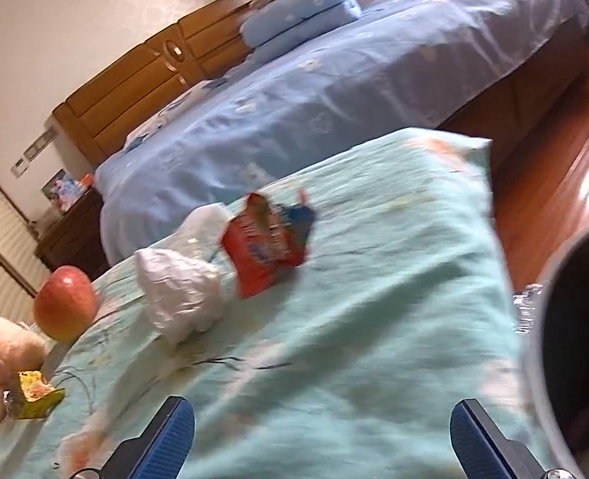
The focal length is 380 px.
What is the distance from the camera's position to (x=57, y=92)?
2025mm

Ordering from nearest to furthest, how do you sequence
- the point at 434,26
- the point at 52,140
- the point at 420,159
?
the point at 420,159 < the point at 434,26 < the point at 52,140

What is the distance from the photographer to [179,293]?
0.249m

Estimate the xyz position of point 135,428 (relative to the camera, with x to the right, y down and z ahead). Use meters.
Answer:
(-0.112, 0.124, 0.220)

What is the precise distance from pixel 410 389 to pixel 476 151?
0.274 m

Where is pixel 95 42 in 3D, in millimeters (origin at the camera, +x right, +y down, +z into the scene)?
(-1345, -1383, 2072)

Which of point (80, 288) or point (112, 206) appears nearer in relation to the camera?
point (80, 288)

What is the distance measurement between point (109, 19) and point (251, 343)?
2761 millimetres

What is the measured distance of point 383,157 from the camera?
1.040 ft

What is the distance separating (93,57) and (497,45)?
2.388 m

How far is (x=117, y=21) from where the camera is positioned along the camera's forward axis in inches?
82.75

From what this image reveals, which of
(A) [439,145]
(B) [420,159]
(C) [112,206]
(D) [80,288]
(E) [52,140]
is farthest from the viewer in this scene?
(E) [52,140]

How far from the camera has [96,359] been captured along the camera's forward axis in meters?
0.336

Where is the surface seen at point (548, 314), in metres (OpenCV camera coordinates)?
(0.125, 0.033, 0.154)

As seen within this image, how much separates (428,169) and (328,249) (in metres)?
0.099

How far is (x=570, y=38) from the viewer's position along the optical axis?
0.998 m

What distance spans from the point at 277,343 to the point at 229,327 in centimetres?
5.5

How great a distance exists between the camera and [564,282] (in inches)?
6.48

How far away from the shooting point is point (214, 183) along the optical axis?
552mm

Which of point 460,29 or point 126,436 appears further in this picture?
point 460,29

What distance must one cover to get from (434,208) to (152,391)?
230 millimetres

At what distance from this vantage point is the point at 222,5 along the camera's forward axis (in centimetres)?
236.9
